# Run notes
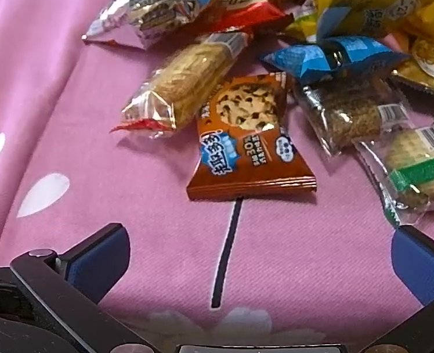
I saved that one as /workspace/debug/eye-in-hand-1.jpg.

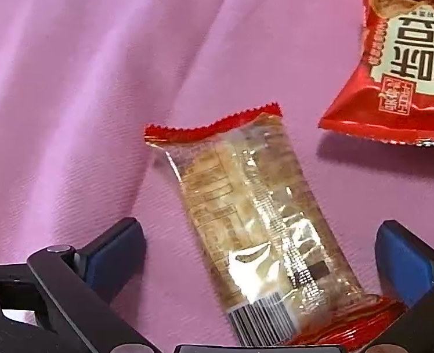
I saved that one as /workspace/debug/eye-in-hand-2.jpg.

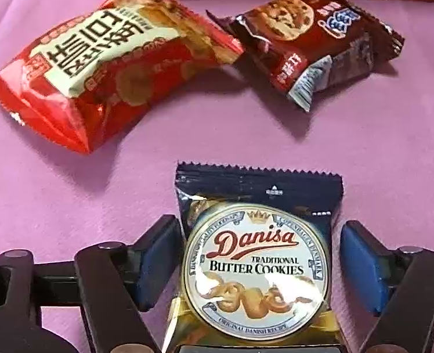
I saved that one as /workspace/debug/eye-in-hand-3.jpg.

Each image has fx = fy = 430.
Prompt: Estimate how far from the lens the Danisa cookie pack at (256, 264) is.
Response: 130 millimeters

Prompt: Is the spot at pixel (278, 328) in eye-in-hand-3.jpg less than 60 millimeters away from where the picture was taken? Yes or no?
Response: no

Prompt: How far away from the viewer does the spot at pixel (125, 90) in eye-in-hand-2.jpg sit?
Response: 203 millimeters

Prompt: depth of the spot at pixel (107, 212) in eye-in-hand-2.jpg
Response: 170 millimeters

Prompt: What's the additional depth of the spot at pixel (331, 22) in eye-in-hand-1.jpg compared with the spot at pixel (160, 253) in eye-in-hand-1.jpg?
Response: 36 millimeters

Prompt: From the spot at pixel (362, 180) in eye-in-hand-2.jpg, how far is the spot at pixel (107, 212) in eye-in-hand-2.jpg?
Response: 104 millimeters

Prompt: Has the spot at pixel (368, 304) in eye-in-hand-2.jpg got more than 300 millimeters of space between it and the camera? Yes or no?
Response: no

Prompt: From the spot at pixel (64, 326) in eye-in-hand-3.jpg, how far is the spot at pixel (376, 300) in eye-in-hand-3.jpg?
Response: 110 millimeters

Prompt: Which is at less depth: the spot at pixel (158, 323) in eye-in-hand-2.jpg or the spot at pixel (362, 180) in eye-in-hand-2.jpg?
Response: the spot at pixel (158, 323) in eye-in-hand-2.jpg

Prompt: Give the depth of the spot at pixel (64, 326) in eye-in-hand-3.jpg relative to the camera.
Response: 149 millimeters

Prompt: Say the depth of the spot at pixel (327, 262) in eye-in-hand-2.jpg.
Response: 135 millimeters

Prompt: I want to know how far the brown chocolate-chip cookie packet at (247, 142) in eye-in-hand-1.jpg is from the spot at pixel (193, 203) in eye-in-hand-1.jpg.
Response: 46 millimeters

